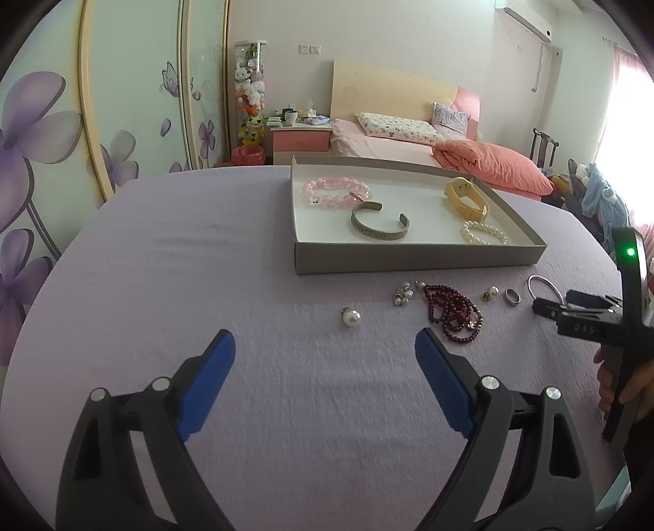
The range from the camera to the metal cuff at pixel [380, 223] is twenty-eight centimetres.
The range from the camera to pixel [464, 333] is eighteen centimetres.
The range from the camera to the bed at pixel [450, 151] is one hundred thirty-two centimetres.
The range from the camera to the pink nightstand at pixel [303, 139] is one hundred seventy-three centimetres.
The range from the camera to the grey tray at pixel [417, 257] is twenty-two centimetres.
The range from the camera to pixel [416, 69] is one hundred sixty-one centimetres.
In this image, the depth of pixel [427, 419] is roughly thirteen centimetres.
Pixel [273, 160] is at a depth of one hundred ninety-three centimetres.
